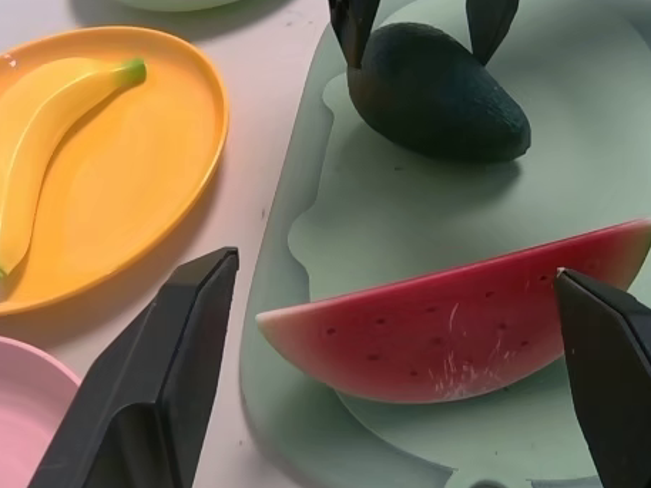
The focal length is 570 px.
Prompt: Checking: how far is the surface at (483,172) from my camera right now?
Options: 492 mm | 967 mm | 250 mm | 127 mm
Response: 250 mm

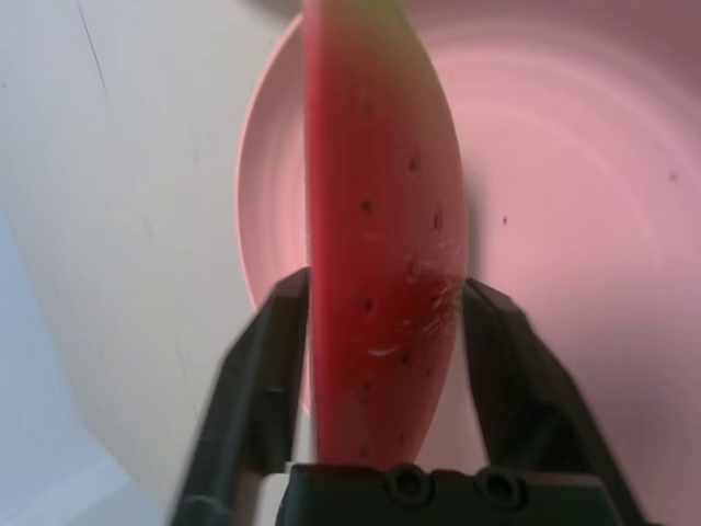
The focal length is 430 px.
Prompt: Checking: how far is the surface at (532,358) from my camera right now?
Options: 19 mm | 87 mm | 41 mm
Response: 87 mm

